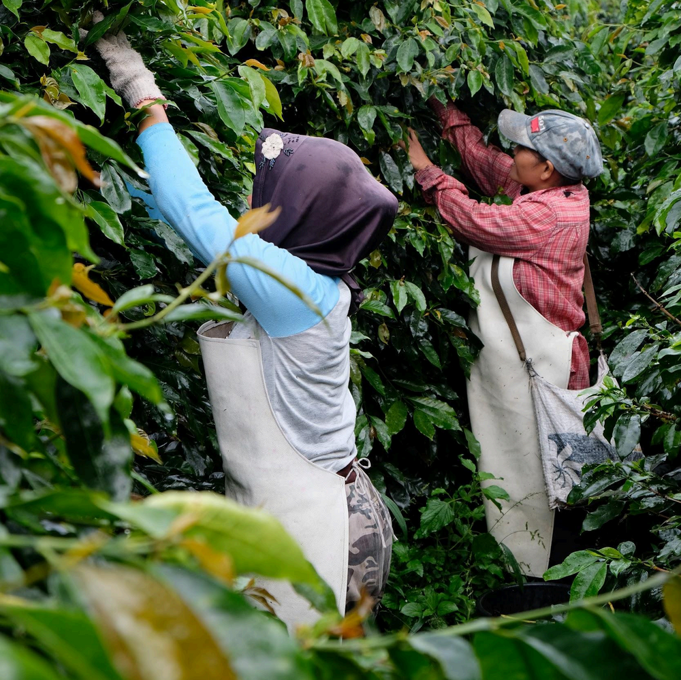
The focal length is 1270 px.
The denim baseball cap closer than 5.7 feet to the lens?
no

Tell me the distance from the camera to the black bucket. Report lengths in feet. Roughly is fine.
10 feet

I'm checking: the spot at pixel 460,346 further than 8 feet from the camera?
yes

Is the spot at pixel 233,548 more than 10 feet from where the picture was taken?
no

